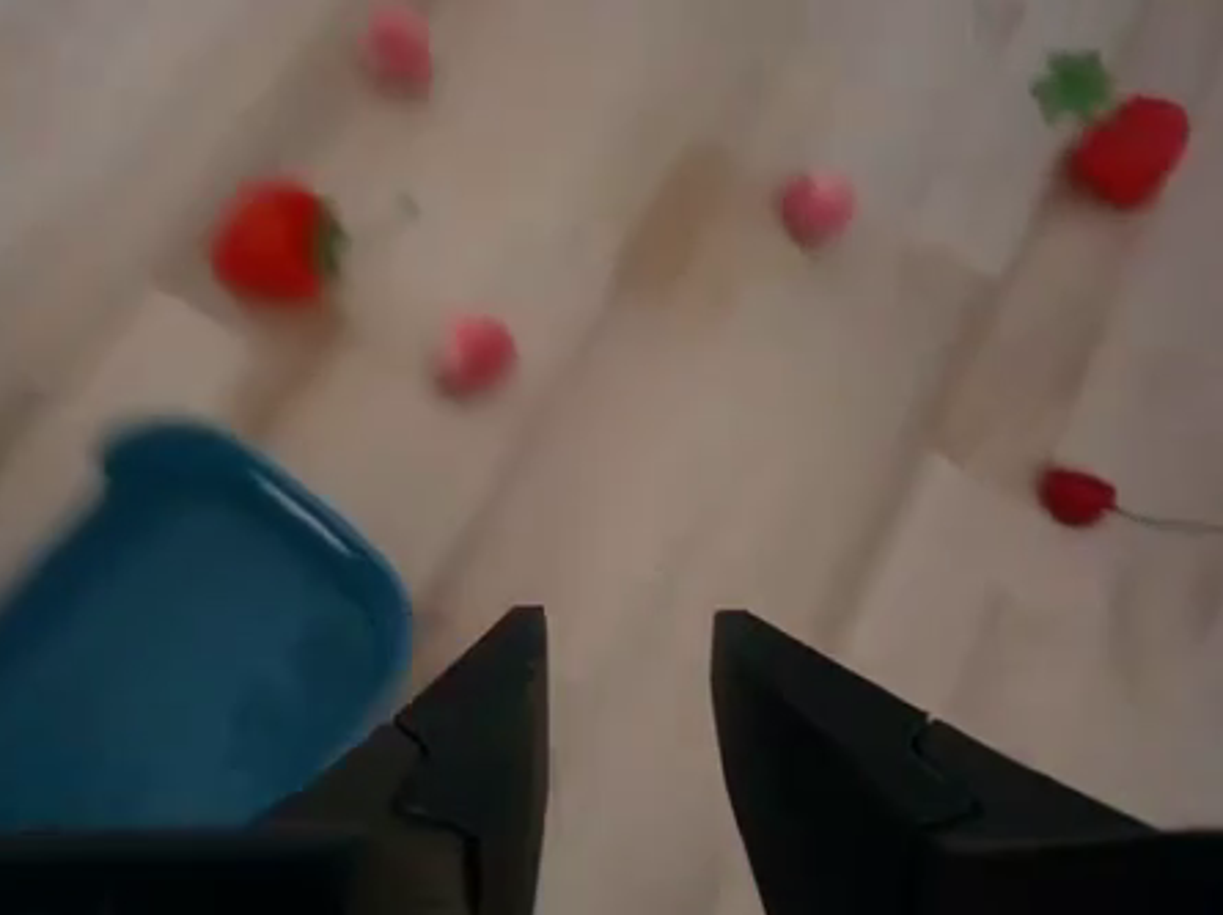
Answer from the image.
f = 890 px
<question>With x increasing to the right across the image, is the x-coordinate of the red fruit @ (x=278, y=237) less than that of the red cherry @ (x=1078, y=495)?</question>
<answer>yes</answer>
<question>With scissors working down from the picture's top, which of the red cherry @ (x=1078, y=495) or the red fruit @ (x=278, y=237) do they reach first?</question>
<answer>the red fruit</answer>
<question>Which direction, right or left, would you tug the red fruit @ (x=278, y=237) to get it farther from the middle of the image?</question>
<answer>left</answer>
